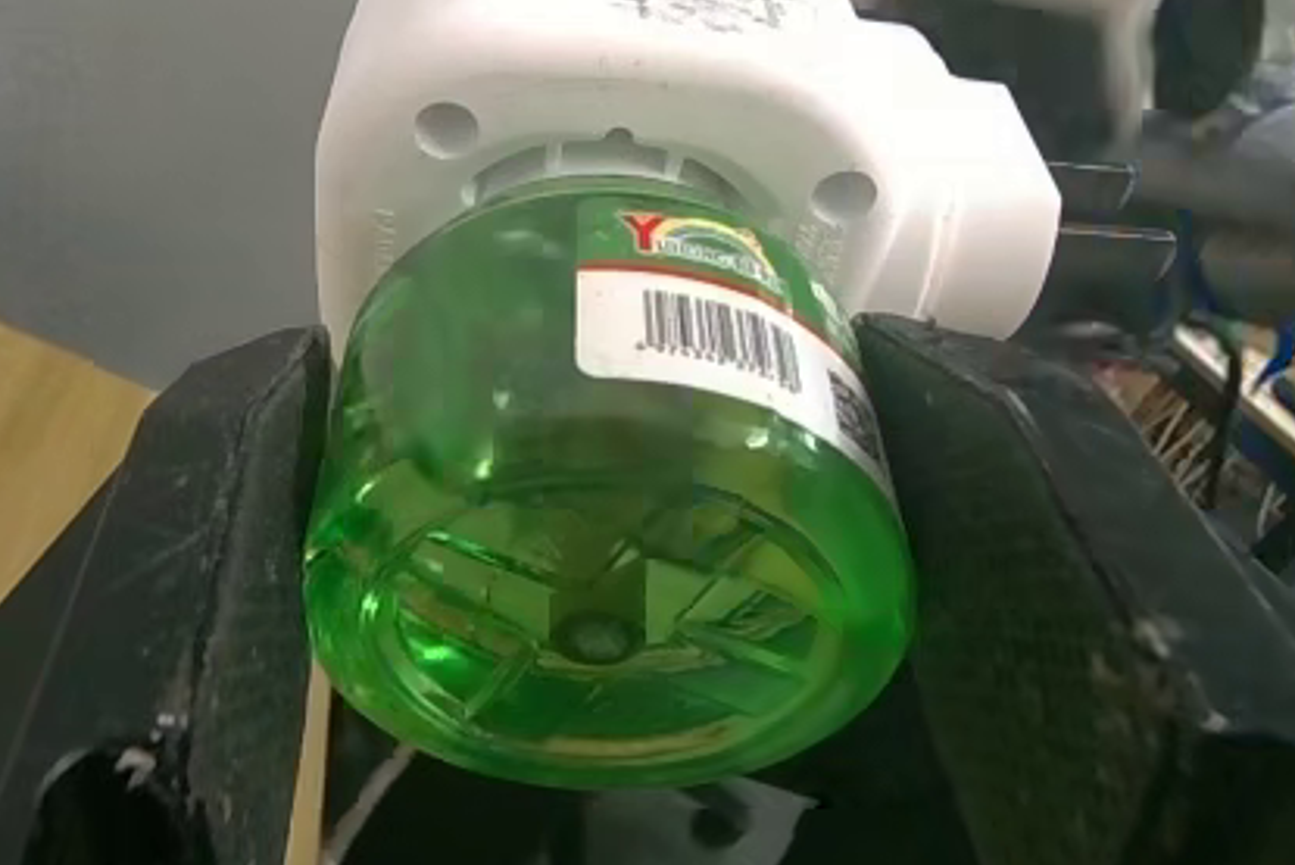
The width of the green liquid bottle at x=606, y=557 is 0.038 m.
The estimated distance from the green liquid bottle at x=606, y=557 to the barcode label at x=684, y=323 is 0.016 m.
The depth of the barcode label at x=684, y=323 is 0.082 m.
